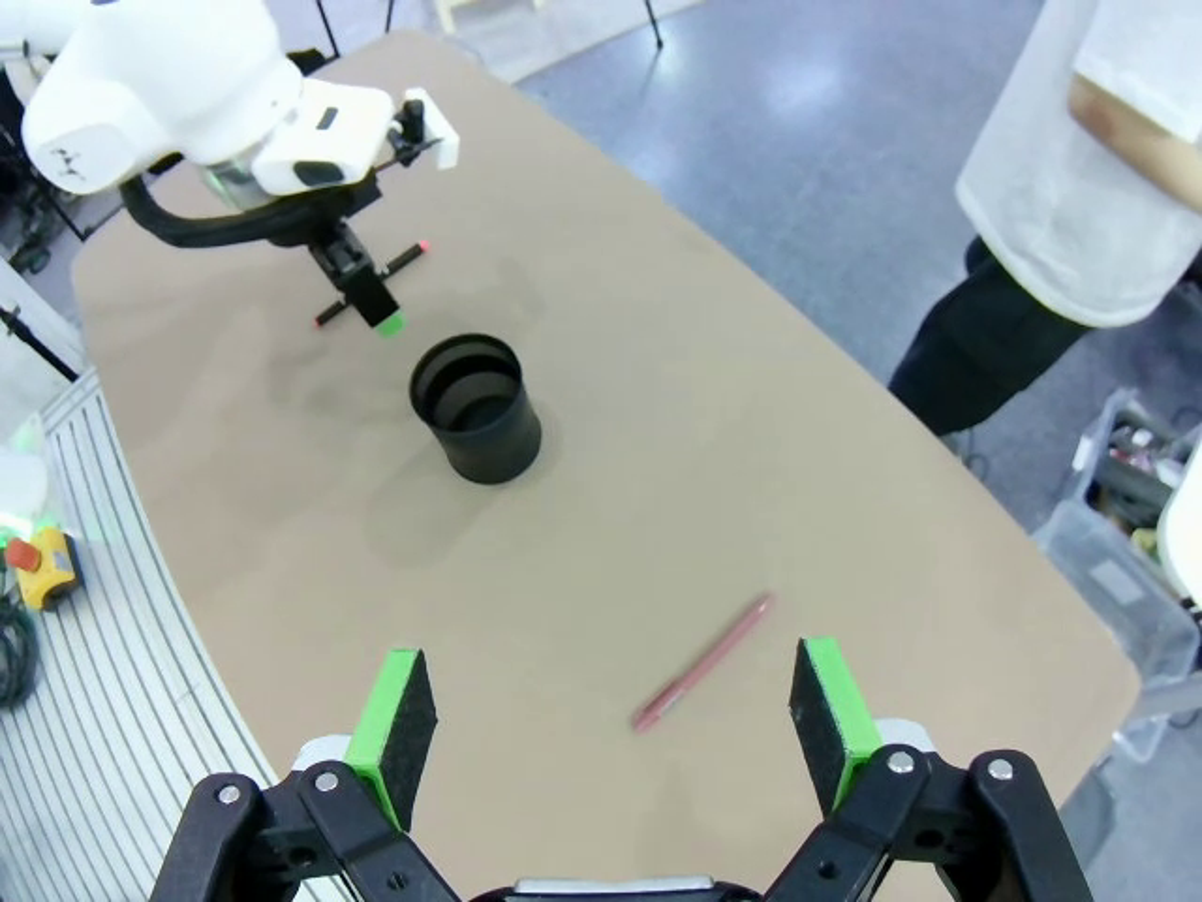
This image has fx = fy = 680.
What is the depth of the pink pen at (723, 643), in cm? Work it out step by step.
Physical span ≈ 14.2 cm
Opposite edges: (635, 729), (772, 596)
Span in pixels = sqrt((772 - 635)^2 + (729 - 596)^2) = 191 px
Distance = focal length * physical span / span in pixels = 680 * 14.2 / 191 = 50.6 cm
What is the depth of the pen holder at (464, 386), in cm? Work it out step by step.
Physical span ≈ 11.7 cm
Opposite edges: (438, 343), (523, 468)
Span in pixels = sqrt((523 - 438)^2 + (468 - 343)^2) = 151 px
Distance = focal length * physical span / span in pixels = 680 * 11.7 / 151 = 52.7 cm
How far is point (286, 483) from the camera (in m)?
0.562
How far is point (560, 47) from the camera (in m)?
2.185
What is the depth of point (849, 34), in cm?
216.1
